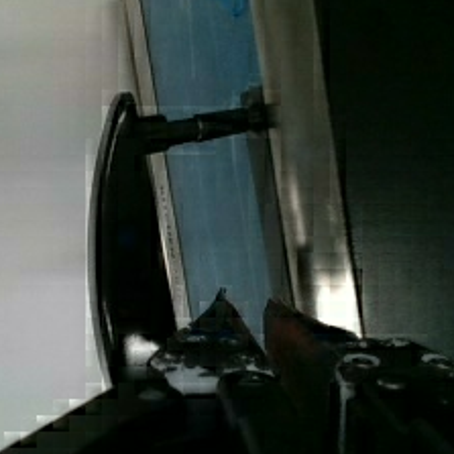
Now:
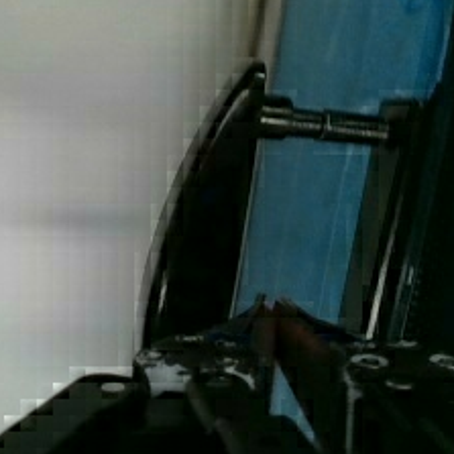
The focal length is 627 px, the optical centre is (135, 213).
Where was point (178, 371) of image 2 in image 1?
on the gripper
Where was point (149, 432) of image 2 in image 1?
on the gripper
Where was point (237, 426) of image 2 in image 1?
on the gripper
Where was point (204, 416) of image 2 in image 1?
on the gripper
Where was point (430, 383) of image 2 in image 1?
on the gripper
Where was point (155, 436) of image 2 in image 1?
on the gripper
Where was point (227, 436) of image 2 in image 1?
on the gripper
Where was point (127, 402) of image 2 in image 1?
on the gripper
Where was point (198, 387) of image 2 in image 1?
on the gripper
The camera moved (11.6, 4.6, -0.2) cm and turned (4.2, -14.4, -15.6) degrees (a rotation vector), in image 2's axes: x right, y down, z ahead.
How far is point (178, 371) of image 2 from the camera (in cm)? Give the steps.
In image 1: it moves with the camera, so can't triangulate
Depth ≈ 11.8 cm
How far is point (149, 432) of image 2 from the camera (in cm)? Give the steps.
In image 1: it moves with the camera, so can't triangulate
Depth ≈ 10.4 cm
